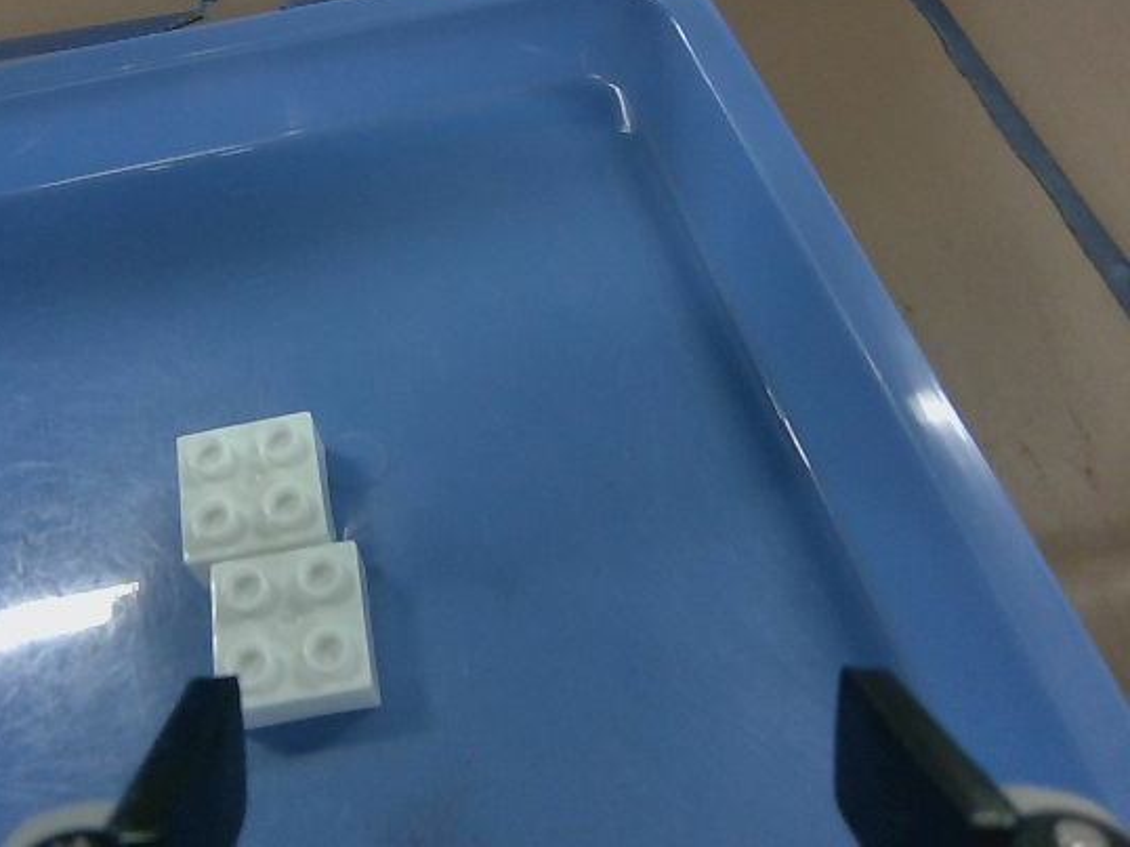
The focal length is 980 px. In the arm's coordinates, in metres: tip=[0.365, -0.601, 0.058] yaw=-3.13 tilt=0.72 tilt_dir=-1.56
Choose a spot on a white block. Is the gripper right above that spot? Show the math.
White block: at (286, 610)
Spot straight below the gripper: (523, 768)
Error right in the picture ~ -0.050 m
Error up in the picture ~ 0.029 m
Picture right, in the arm's axes = (cos(yaw), sin(yaw)) = (cos(-3.13), sin(-3.13)) = (-1.000, -0.012)
Picture up, in the arm's axes = (-sin(yaw), cos(yaw)) = (0.012, -1.000)
Move = error right * picture right + error up * picture up = -0.050 * (-1.000, -0.012) + 0.029 * (0.012, -1.000) = (0.050, -0.028) m
New position = tip + move = (0.365, -0.601) + (0.050, -0.028) = (0.415, -0.629) m
Distance to move = sqrt(0.050**2 + (-0.028)**2) = 0.057 m
Lined up (within 0.02 m)? 0.057 >= 0.02, so no
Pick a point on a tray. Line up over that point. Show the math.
Tray: at (503, 221)
Spot straight below the gripper: (523, 768)
Error right in the picture ~ 0.002 m
Error up in the picture ~ 0.148 m
Picture right, in the arm's axes = (cos(yaw), sin(yaw)) = (cos(-3.13), sin(-3.13)) = (-1.000, -0.012)
Picture up, in the arm's axes = (-sin(yaw), cos(yaw)) = (0.012, -1.000)
Move = error right * picture right + error up * picture up = 0.002 * (-1.000, -0.012) + 0.148 * (0.012, -1.000) = (0.000, -0.148) m
New position = tip + move = (0.365, -0.601) + (0.000, -0.148) = (0.365, -0.749) m
Distance to move = sqrt(0.000**2 + (-0.148)**2) = 0.148 m
Lined up to begin with (within 0.02 m)? 0.148 >= 0.02, so no
